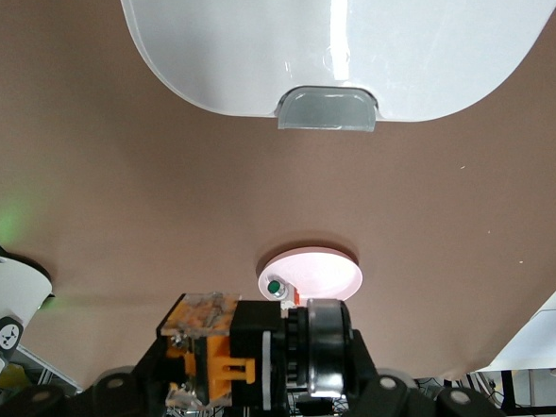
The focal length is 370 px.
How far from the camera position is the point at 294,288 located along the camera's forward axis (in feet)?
2.18

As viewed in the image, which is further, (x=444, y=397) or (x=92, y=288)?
(x=92, y=288)

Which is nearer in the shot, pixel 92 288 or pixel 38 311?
pixel 92 288

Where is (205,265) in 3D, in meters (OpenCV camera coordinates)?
(-0.123, 0.097, 0.622)

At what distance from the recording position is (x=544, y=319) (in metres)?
0.82

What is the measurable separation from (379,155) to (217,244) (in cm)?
28.4

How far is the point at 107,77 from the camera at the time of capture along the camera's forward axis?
37.7 centimetres

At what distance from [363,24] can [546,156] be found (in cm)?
40.0

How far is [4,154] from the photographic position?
1.456 ft

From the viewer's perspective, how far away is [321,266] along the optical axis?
24.02 inches

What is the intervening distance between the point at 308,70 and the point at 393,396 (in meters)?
0.18

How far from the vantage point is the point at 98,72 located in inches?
14.66

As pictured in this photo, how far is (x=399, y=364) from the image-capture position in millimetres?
993

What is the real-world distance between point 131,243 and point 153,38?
16.95 inches

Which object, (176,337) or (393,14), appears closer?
(176,337)

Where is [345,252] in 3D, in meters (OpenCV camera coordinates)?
(0.113, 0.073, 0.606)

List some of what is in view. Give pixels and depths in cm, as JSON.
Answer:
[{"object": "orange switch", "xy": [215, 360], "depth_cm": 12.4}]

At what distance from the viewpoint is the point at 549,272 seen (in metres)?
0.67
